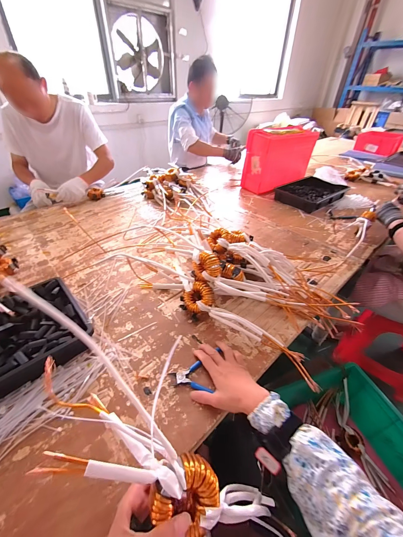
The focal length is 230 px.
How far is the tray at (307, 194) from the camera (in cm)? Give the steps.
Edges: (274, 199), (348, 187)
True size ≈ 41.0 cm
Apparent size = sqrt((348 - 274)^2 + (199 - 187)^2) = 75 px
Depth = focal length * true size / apparent size = 230 * 41.0 / 75 = 125.7 cm
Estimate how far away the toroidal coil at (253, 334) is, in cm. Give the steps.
Edges: (195, 301), (319, 389)
True size ≈ 36.6 cm
Apparent size = sqrt((319 - 195)^2 + (389 - 301)^2) = 152 px
Depth = focal length * true size / apparent size = 230 * 36.6 / 152 = 55.4 cm
